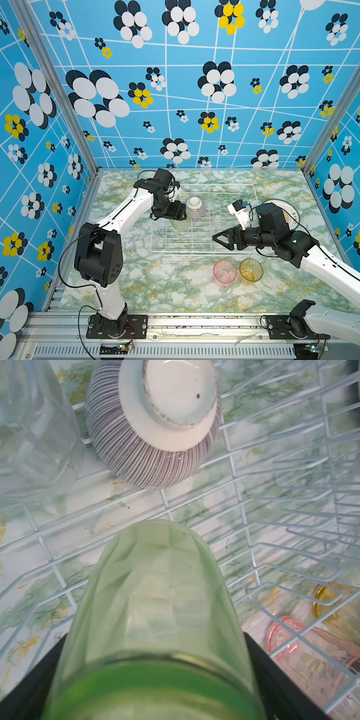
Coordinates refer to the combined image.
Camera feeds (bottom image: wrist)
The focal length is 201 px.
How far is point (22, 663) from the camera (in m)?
0.193
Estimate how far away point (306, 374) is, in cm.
25.3
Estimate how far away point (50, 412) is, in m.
0.082
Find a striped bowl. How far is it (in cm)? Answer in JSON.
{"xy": [134, 439], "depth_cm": 13.2}
